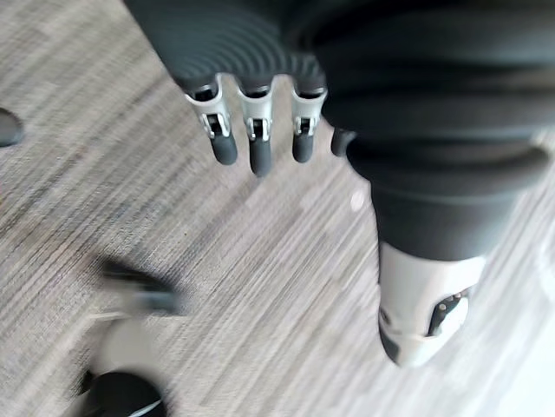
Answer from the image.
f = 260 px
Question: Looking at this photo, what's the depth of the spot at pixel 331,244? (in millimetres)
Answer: 770 millimetres.

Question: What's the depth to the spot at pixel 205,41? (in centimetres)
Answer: 6.3 centimetres.

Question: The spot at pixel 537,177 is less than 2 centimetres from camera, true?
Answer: No.

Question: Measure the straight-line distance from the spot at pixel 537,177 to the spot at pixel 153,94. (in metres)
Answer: 0.608 metres.

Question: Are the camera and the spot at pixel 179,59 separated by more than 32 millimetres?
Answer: Yes.

